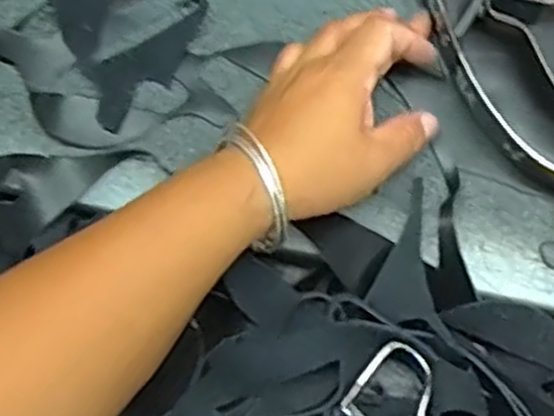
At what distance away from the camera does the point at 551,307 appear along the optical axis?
1.394ft

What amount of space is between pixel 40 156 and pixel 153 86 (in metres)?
0.076

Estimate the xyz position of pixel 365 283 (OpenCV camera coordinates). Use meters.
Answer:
(0.049, 0.040, 0.433)

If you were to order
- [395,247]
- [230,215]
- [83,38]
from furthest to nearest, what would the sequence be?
[83,38], [395,247], [230,215]

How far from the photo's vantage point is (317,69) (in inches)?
15.98

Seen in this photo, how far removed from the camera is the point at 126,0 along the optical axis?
481 mm

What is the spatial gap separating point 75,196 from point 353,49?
0.181 metres

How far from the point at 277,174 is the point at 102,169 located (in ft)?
0.420

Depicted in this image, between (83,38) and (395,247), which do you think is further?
(83,38)

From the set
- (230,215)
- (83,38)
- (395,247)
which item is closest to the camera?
(230,215)

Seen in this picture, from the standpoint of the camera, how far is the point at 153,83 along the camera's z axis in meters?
0.466

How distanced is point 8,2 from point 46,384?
0.260m

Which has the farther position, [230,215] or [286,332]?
[286,332]

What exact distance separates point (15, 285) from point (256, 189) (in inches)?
4.60

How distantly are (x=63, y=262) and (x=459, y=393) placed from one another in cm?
21.1

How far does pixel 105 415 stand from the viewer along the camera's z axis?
36.9 centimetres

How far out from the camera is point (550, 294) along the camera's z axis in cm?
42.5

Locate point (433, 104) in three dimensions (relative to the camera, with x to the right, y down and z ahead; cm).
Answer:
(9.2, -6.1, 45.1)

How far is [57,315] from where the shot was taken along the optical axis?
13.66 inches

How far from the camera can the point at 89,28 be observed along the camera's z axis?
478 mm

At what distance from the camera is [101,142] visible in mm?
462

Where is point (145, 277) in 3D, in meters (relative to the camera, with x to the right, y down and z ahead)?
(-0.059, 0.030, 0.364)
